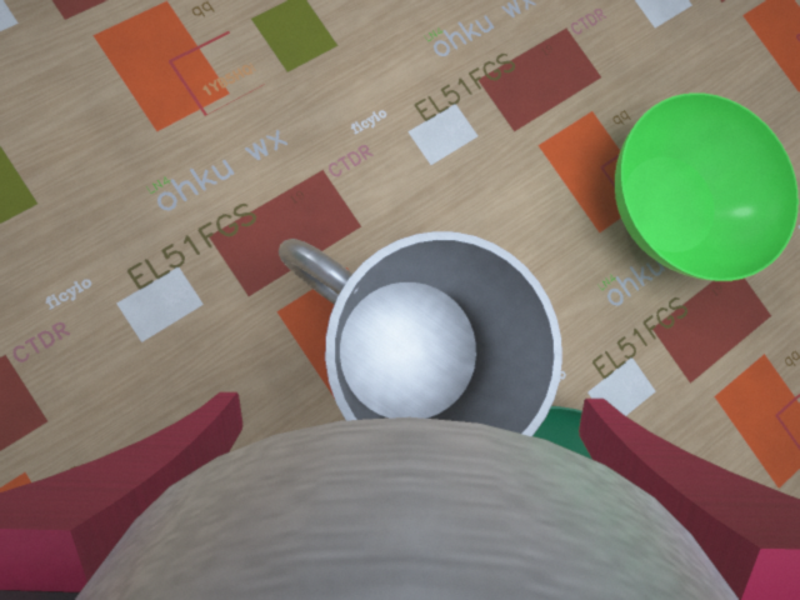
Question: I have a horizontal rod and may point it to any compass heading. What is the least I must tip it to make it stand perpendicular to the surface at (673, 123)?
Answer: 37 degrees

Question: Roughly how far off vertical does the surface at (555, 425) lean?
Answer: 53 degrees

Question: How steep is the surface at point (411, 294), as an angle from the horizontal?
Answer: 0 degrees

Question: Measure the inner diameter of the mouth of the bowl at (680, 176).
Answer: 109 millimeters

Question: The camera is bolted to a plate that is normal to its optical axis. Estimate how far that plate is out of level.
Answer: 10 degrees

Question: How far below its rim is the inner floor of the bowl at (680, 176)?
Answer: 32 millimeters

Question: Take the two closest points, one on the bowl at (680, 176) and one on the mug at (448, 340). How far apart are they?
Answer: 96 millimeters

